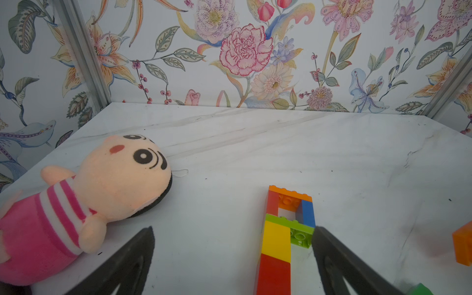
Operator: Suppose the pink plush doll stays put and the small green studded plastic brick at column 300, row 231 gets nudged away from it. Seen from the camera, does the small green studded plastic brick at column 300, row 231 slide right or left?
A) right
B) left
Robot: A
Operator: Would it be wrong to say the gripper is to the right of the pink plush doll in the wrist camera image?
A) yes
B) no
Robot: B
